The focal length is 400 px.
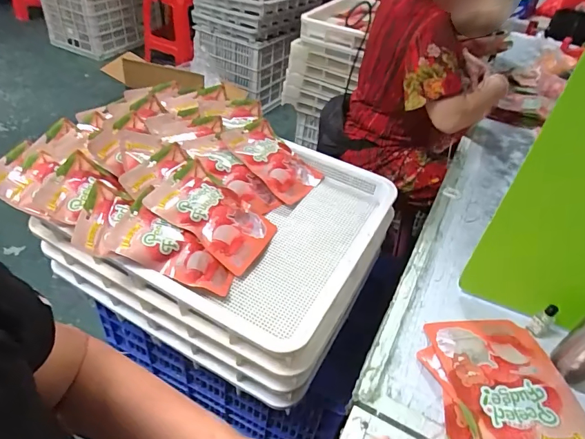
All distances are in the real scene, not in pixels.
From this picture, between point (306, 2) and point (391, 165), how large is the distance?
143.4 centimetres

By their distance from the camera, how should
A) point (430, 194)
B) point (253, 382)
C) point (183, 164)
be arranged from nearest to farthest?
1. point (253, 382)
2. point (183, 164)
3. point (430, 194)

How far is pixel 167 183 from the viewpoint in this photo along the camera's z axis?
0.77 m

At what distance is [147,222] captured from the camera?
70.7cm

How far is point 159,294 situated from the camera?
0.71m

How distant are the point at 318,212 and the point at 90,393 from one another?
0.58 meters

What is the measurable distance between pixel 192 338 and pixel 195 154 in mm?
372

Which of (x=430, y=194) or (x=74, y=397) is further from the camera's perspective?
(x=430, y=194)

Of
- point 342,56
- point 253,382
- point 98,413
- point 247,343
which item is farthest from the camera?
point 342,56

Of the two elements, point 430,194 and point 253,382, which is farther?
point 430,194

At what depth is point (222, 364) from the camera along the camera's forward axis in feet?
2.39

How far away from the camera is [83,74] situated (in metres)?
2.52

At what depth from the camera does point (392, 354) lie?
611mm

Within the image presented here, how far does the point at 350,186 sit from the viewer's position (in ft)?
3.08

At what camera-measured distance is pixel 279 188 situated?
2.888 feet

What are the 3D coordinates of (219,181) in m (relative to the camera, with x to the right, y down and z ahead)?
(-0.150, -0.077, 0.829)

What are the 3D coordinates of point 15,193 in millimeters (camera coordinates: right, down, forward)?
(-490, -46, 713)

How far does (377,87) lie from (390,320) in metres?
0.60

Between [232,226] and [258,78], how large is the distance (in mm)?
1642

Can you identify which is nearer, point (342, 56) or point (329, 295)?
point (329, 295)

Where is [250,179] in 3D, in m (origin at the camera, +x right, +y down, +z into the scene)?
(-0.091, -0.086, 0.866)

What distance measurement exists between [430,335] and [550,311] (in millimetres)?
185

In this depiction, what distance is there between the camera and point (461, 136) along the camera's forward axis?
1.15m
